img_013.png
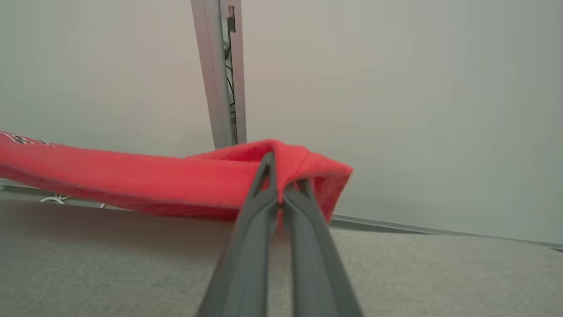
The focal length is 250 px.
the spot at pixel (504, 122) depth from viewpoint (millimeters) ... 408
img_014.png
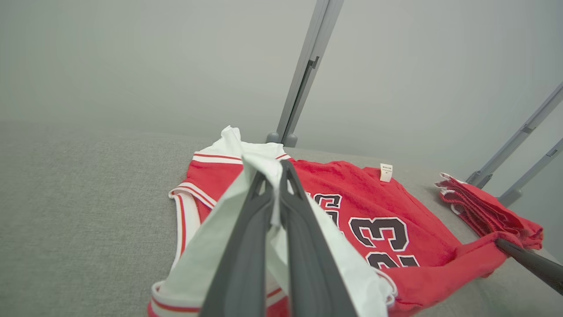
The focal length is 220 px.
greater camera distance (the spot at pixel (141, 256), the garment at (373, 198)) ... garment at (373, 198)
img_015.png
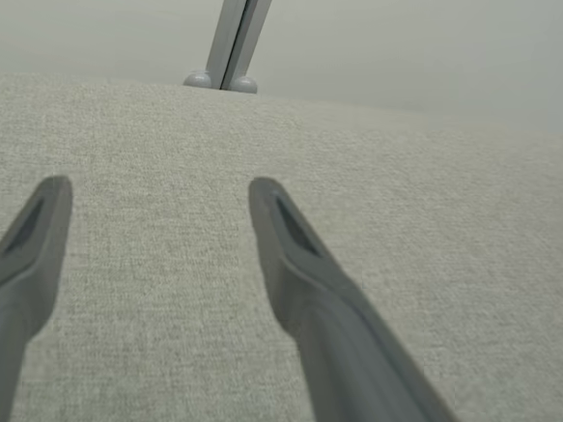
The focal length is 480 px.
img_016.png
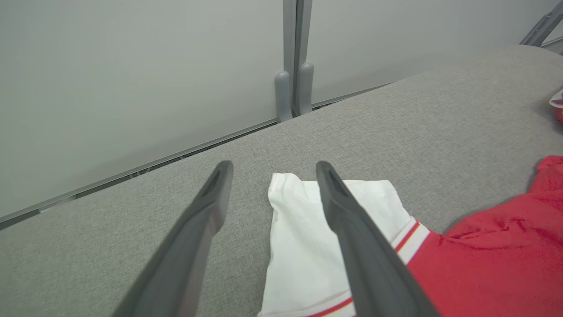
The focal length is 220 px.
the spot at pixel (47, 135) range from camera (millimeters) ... 428
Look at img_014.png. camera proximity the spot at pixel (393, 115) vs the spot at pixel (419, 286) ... spot at pixel (419, 286)
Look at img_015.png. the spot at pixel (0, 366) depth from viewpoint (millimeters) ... 63
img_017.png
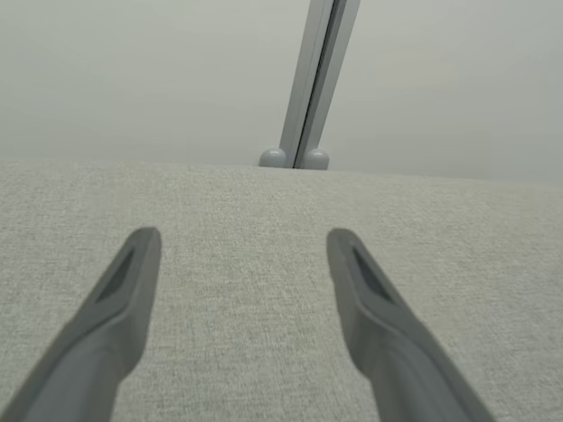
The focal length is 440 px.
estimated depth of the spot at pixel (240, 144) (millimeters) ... 658
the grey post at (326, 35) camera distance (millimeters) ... 596
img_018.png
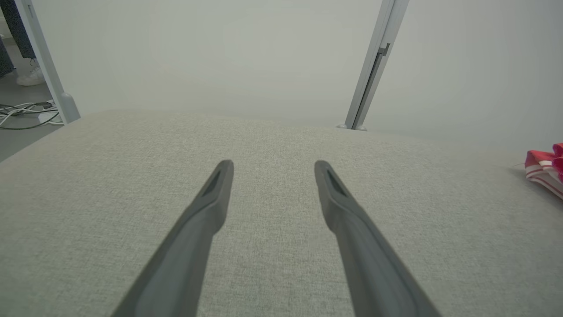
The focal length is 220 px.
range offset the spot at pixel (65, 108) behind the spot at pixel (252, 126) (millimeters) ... 379
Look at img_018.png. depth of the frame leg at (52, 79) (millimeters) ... 728
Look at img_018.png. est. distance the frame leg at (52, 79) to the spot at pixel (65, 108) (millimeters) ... 112
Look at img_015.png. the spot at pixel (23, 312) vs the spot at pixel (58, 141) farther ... spot at pixel (58, 141)
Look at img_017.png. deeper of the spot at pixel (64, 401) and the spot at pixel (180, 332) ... spot at pixel (180, 332)
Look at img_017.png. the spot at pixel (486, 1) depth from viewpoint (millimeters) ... 609
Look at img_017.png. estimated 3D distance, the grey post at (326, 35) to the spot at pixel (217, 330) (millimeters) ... 499
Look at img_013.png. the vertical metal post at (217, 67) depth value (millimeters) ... 396
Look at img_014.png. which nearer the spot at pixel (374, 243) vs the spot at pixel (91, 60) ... spot at pixel (374, 243)
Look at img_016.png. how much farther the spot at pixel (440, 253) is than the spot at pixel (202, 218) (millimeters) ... 104
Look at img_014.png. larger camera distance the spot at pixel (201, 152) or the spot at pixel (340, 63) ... spot at pixel (340, 63)
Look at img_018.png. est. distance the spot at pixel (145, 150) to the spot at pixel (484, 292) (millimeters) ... 410
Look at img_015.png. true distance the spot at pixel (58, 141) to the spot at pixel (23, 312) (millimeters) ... 187
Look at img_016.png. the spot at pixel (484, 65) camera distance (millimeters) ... 353
